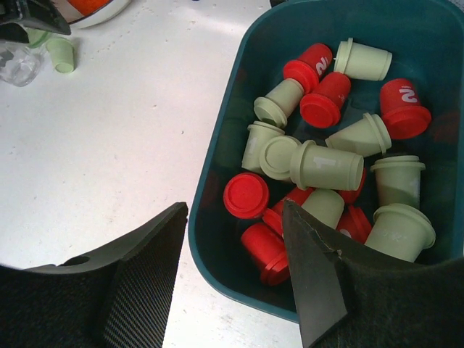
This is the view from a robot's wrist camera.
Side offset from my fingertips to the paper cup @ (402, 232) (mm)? 108 mm to the right.
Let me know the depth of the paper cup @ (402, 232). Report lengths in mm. 172 mm.
